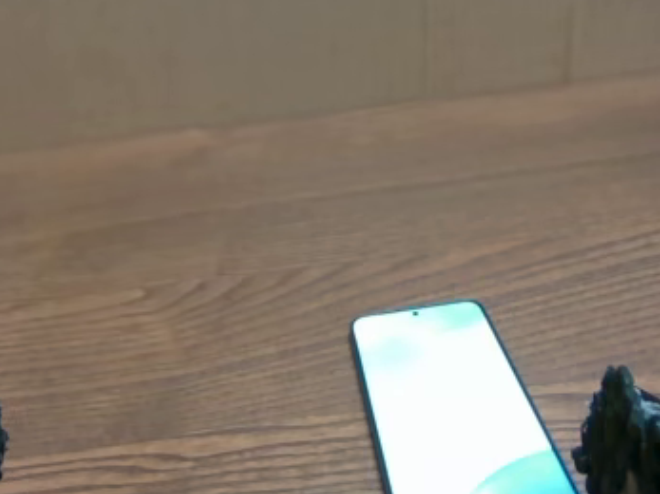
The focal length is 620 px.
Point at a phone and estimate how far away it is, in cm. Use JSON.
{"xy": [478, 479], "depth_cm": 25.5}
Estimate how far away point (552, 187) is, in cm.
46.3
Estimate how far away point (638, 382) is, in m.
0.300
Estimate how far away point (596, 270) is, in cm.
37.5
